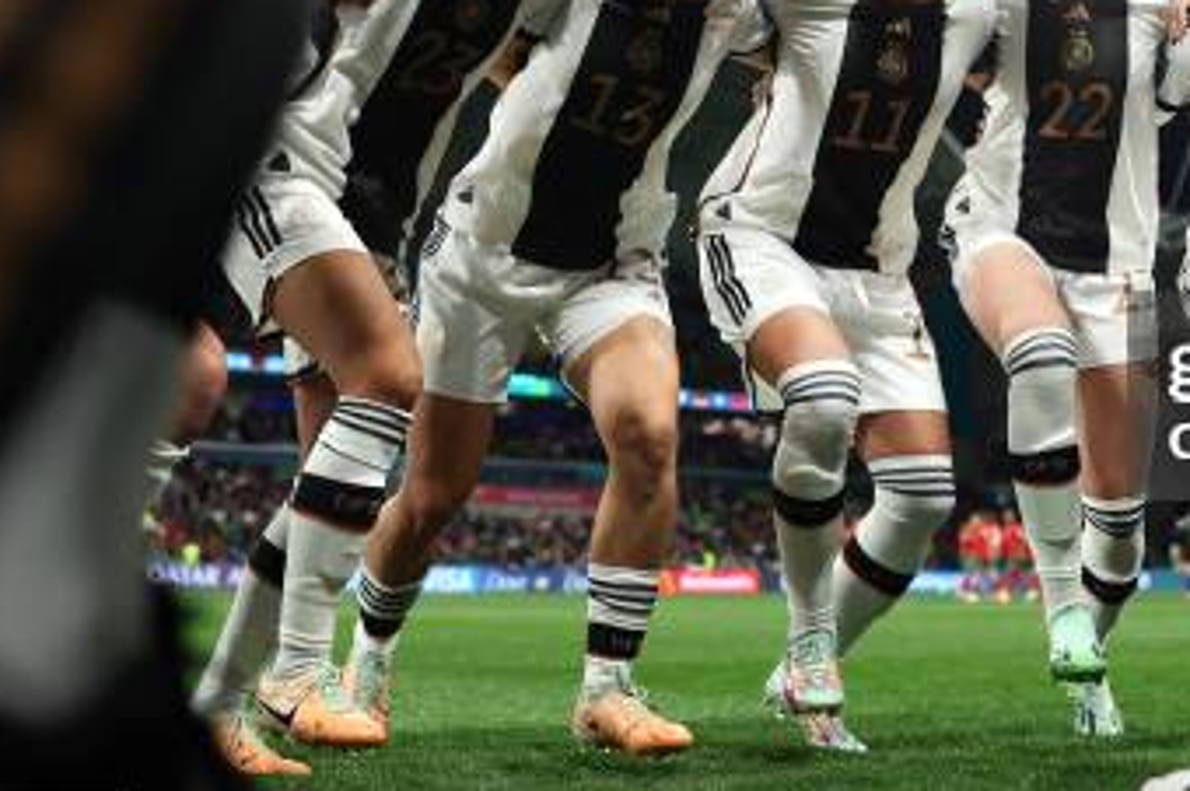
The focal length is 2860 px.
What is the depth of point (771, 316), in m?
4.88
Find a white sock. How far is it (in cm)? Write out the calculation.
Pixel: (334, 526)
Endpoints: (288, 677), (369, 400)
Apparent size = √((369 - 288)² + (677 - 400)²) = 289 px
Real size ≈ 43.2 cm
Depth = focal length × real size / apparent size = 2860 × 43.2 / 289 = 427.5 cm
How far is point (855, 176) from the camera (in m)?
5.26
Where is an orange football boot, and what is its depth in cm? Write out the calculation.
Pixel: (320, 712)
Endpoints: (260, 687), (386, 736)
Apparent size = √((386 - 260)² + (736 - 687)²) = 135 px
Real size ≈ 20.7 cm
Depth = focal length × real size / apparent size = 2860 × 20.7 / 135 = 438.5 cm
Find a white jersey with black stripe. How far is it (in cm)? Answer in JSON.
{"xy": [600, 113], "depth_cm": 479.9}
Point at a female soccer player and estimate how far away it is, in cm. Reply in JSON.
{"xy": [362, 190], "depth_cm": 469.3}
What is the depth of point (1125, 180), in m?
5.75
